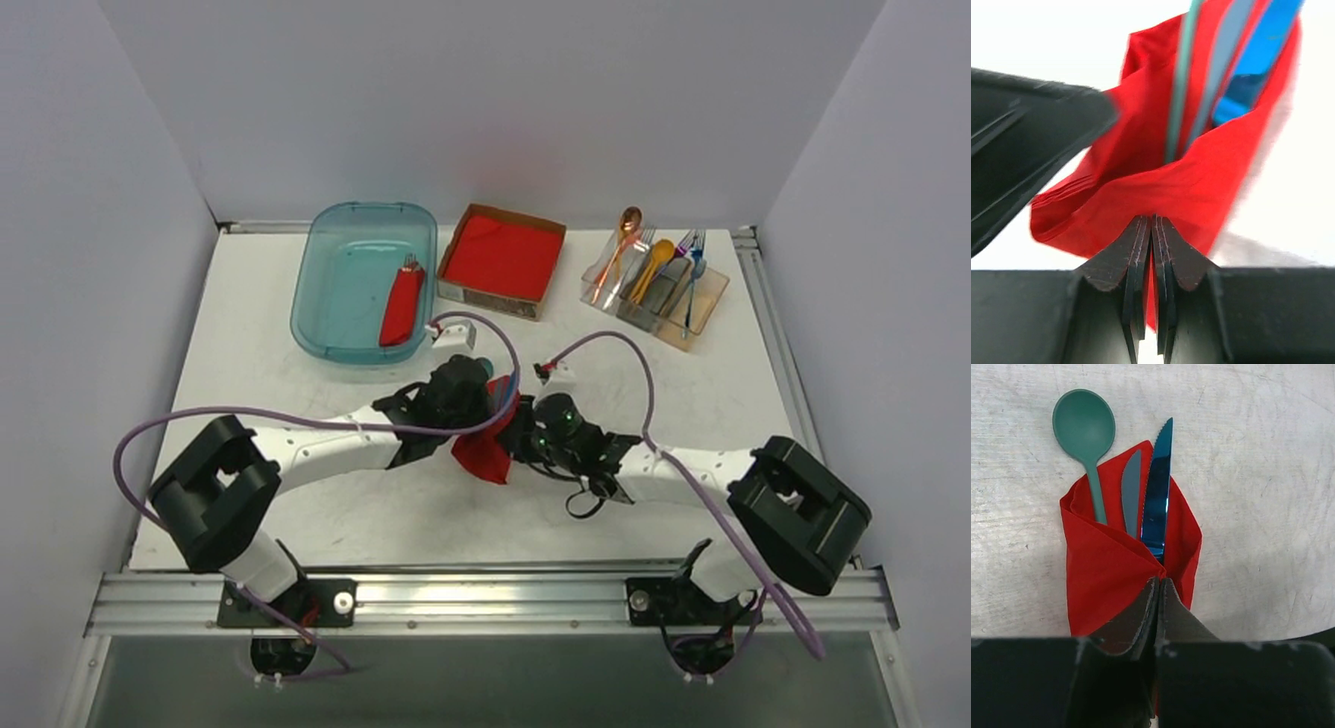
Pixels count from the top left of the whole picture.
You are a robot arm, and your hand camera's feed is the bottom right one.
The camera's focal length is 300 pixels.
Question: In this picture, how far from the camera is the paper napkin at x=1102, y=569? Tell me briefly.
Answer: 18.3 cm from the camera.

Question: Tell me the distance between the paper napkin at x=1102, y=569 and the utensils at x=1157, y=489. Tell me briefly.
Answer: Around 8.0 cm.

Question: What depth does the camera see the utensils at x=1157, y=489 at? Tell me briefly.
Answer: Roughly 22.8 cm.

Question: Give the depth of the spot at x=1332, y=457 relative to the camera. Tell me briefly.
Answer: I'd estimate 30.4 cm.

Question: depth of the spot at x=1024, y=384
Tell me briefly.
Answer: The camera is 20.3 cm from the spot at x=1024, y=384.

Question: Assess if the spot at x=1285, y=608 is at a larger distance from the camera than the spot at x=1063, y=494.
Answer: yes

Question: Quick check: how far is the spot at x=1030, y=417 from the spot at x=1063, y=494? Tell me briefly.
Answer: Roughly 5.4 cm.

